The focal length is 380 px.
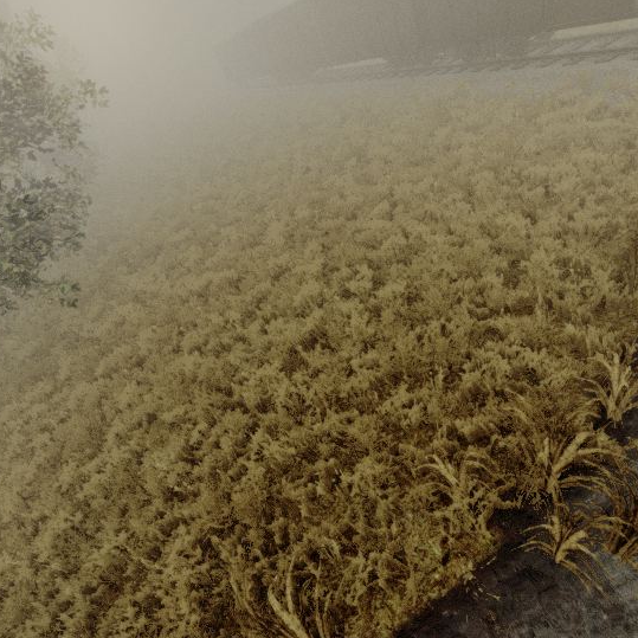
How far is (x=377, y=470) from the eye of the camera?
477cm

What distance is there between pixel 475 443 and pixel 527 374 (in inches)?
52.4

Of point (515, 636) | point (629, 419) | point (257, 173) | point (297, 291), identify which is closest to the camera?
point (515, 636)

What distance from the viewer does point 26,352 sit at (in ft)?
37.4

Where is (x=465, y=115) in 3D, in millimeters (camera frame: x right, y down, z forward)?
(5013, -6937, 12751)

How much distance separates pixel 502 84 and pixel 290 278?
37.5ft

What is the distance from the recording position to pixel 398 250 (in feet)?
27.7

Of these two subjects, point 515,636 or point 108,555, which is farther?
point 108,555

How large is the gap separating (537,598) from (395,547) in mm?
1443

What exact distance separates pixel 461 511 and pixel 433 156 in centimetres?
1017

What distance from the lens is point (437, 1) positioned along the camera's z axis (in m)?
14.4

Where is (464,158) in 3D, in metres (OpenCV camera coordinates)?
(3.97, -4.38, 10.18)

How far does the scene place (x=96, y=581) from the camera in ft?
17.0

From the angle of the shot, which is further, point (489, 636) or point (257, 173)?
point (257, 173)

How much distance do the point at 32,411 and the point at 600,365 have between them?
10.9m

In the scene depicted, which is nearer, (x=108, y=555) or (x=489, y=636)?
(x=489, y=636)

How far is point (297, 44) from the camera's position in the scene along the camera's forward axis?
85.0ft

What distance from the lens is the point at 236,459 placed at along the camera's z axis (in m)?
6.23

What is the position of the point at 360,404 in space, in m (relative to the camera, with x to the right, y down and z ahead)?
(0.68, 1.37, 6.12)

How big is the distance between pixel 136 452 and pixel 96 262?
12128mm

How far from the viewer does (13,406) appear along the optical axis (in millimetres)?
9256

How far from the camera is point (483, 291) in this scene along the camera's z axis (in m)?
6.76

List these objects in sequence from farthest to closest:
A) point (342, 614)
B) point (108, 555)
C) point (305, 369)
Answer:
point (305, 369) → point (108, 555) → point (342, 614)
